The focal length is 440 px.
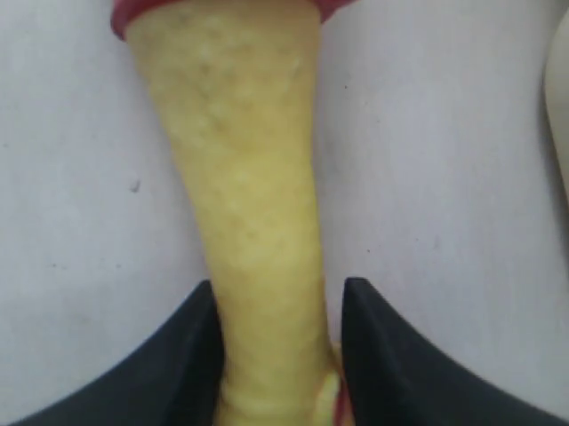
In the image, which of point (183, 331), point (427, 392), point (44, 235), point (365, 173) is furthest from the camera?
point (365, 173)

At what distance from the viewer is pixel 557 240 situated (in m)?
0.16

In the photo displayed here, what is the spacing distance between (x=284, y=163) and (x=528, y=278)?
0.385ft

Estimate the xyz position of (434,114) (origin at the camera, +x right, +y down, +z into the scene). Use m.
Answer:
(0.053, -0.028, 0.155)

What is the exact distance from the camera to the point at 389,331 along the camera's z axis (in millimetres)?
87

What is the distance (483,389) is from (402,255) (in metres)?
0.08

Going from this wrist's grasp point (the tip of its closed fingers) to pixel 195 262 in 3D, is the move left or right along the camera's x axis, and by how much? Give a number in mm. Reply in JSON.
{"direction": "left", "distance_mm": 27}

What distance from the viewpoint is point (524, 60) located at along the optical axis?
0.537ft

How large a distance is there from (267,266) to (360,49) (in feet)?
0.31

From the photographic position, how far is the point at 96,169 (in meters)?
0.13

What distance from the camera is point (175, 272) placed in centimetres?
13.5

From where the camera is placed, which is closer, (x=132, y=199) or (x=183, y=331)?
(x=183, y=331)

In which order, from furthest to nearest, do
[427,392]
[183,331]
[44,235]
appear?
[44,235], [183,331], [427,392]

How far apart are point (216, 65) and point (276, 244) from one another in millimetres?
37

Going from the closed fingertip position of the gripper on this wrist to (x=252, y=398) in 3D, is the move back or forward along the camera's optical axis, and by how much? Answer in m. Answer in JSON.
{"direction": "back", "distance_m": 0.025}

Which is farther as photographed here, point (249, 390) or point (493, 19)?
point (493, 19)

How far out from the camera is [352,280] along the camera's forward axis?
0.11 m

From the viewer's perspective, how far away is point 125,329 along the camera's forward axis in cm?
13.2

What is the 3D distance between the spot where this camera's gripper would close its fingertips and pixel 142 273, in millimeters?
45

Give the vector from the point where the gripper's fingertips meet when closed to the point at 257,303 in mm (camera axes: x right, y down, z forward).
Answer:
(-5, -9, -27)

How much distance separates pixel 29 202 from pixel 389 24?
5.09 inches

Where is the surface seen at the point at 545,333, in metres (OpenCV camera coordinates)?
(0.095, 0.050, 0.160)

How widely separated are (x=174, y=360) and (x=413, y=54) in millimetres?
128

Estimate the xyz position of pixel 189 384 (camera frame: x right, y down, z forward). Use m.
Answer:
(-0.017, 0.035, 0.081)

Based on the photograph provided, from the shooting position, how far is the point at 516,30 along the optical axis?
16.4 centimetres

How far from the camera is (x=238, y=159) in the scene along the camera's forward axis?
0.09 m
